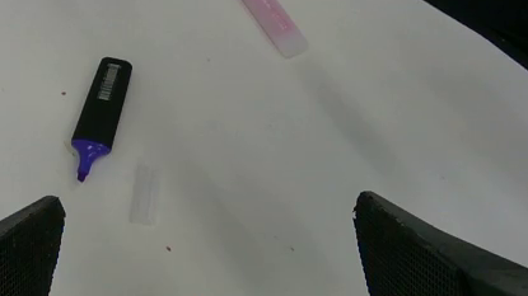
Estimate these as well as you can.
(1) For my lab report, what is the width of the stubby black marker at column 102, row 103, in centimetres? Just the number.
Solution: 2.6
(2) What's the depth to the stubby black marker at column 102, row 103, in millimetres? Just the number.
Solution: 347
